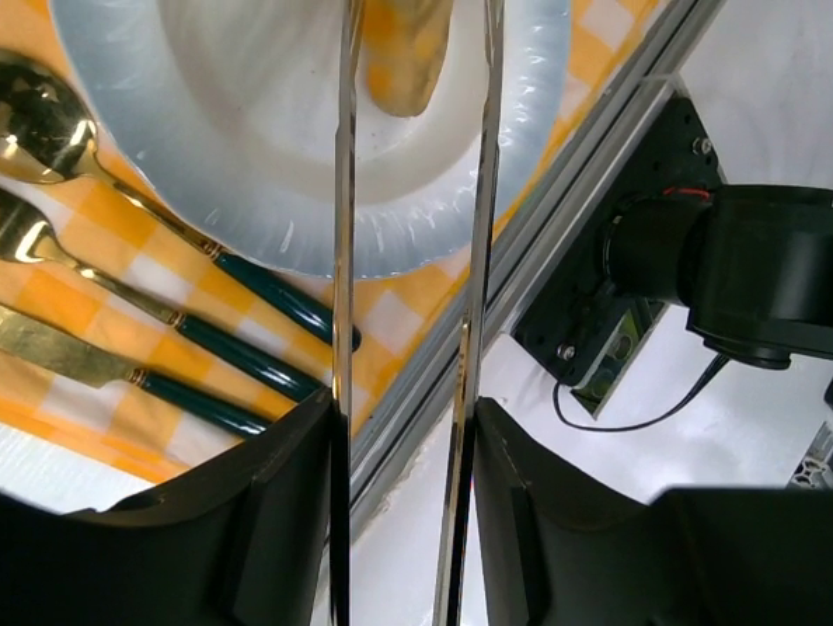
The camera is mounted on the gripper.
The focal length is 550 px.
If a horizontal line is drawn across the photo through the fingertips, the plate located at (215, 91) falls above it.
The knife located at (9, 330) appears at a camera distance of 205 mm.
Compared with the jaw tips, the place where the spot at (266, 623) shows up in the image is lower.
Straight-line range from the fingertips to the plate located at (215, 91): 144 mm.
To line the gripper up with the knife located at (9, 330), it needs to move 151 mm to the left.
